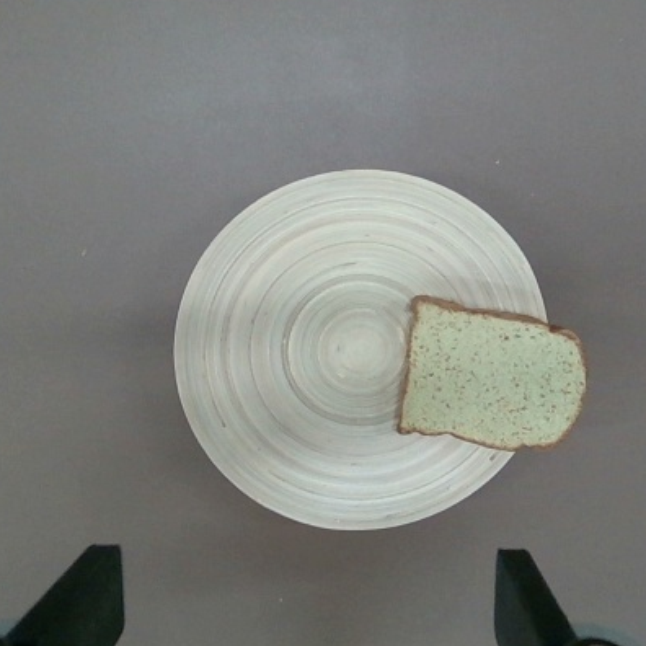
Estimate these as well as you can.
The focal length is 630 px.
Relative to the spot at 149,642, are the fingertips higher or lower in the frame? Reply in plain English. In the frame, the fingertips appear higher than the spot at 149,642.
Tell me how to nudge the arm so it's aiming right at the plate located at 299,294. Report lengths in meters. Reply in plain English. Needs 0.034 m left and 0.053 m up to point at the plate.
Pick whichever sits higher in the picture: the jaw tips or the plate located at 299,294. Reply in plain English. The plate located at 299,294 is higher in the picture.
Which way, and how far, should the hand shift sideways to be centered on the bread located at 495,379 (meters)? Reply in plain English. Just about 0.123 m right.
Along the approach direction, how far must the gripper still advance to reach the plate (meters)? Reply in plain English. 0.359 m from the fingertips.
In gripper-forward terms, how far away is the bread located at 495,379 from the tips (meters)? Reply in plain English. 0.338 m more.
